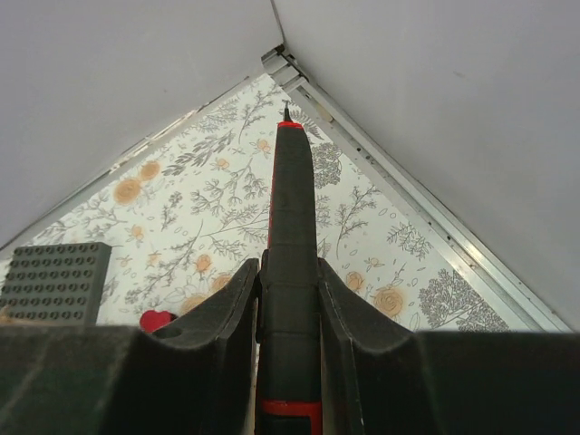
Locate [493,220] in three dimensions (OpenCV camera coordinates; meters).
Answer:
(0.188, -0.001, 0.327)

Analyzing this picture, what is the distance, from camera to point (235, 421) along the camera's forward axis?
0.079m

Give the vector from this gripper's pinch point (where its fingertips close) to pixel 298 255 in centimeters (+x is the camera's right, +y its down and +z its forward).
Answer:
(0.4, -0.8, -2.8)

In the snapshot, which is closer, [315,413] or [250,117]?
[315,413]

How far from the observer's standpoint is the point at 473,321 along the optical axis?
32.9 centimetres

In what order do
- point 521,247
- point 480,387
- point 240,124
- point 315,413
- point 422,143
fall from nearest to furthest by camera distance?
point 480,387
point 315,413
point 521,247
point 422,143
point 240,124

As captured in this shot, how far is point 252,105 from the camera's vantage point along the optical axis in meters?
0.487

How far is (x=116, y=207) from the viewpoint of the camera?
1.543 feet

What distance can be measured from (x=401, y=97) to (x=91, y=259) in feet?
1.283

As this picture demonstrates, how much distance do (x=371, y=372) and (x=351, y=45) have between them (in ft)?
1.231

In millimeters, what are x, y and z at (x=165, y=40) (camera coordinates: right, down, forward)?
(-152, -220, 428)

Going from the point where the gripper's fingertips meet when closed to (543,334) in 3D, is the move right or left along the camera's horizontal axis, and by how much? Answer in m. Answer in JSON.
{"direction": "right", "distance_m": 0.025}

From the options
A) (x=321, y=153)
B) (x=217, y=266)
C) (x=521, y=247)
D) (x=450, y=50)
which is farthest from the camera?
(x=321, y=153)

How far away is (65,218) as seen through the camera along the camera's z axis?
48.3 cm

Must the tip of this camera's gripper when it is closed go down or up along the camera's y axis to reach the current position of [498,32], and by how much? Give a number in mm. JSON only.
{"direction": "up", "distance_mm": 129}

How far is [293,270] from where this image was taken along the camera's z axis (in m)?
0.118

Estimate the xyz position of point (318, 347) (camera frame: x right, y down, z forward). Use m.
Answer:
(0.008, 0.037, 0.104)

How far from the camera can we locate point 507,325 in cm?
32.3

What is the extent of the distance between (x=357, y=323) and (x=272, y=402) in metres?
0.034

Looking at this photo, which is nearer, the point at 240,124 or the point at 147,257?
the point at 147,257

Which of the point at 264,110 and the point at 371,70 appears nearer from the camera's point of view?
the point at 371,70

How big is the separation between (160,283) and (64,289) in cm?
11.5

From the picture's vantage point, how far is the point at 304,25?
0.424 meters

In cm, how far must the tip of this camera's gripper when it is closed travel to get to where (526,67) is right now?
18.3

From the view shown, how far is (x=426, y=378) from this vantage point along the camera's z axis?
3.4 cm

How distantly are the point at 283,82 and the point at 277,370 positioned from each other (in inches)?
18.27
